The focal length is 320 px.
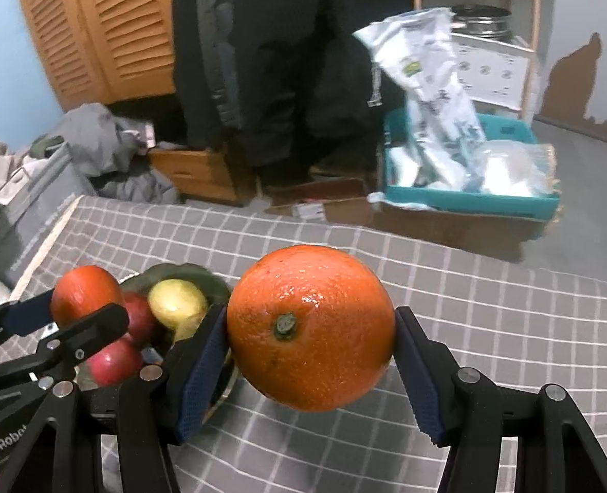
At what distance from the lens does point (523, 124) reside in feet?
1.859

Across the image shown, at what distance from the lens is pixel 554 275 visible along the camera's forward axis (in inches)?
12.74

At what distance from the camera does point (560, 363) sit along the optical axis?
276mm

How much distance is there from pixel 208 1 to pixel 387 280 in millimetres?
582

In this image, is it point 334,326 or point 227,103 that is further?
point 227,103

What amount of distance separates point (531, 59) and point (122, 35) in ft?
3.387

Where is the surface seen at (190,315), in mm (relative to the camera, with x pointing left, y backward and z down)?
(129, -341, 79)

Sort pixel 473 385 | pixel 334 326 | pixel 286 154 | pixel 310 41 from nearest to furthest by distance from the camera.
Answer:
pixel 473 385 → pixel 334 326 → pixel 310 41 → pixel 286 154

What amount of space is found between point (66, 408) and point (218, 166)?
2.994 ft

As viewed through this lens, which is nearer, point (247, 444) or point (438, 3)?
point (247, 444)

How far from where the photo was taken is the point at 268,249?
1.418ft

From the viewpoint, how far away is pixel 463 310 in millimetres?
345

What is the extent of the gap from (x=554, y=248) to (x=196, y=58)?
3.670 feet

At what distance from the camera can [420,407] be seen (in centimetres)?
7.4

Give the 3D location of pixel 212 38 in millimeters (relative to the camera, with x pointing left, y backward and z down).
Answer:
(181, -505, -403)

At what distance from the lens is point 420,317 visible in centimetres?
35.0

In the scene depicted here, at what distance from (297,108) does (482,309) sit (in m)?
0.523

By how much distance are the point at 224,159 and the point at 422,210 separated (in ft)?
1.934

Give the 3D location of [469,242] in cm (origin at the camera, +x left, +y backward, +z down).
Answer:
(-32.9, -56.9, -0.5)

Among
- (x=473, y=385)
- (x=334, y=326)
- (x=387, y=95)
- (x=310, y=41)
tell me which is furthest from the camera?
(x=387, y=95)

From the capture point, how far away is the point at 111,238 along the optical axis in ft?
1.670

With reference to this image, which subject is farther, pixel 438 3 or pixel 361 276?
pixel 438 3

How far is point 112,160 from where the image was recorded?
2.563 feet
